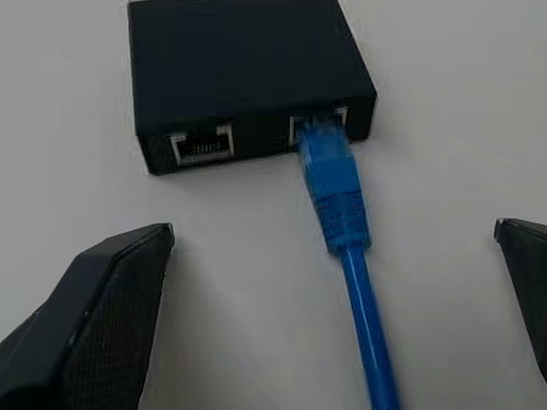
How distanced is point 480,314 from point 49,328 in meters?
0.084

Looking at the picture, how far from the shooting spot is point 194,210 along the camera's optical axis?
0.117 metres

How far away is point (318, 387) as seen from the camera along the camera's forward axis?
3.77 inches

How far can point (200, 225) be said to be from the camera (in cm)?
11.5

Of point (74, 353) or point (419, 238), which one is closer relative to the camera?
point (74, 353)

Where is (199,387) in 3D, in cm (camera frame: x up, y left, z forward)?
(-3.6, 1.5, 9.6)

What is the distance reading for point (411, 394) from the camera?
3.71 inches

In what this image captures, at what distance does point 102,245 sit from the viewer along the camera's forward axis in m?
0.082

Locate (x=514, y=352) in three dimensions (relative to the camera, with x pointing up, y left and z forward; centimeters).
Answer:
(-3.0, -5.0, 9.7)

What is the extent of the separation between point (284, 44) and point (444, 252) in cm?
6.5

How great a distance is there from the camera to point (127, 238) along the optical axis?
8.6 centimetres

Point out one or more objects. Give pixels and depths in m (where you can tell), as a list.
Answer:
- small black box [244,68]: 0.116 m
- blue Ethernet cable [359,317]

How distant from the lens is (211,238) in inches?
4.46

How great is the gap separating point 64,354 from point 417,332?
0.230 ft

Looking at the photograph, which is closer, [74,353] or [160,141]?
[74,353]

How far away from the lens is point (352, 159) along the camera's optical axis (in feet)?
0.363

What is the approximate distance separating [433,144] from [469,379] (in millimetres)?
60
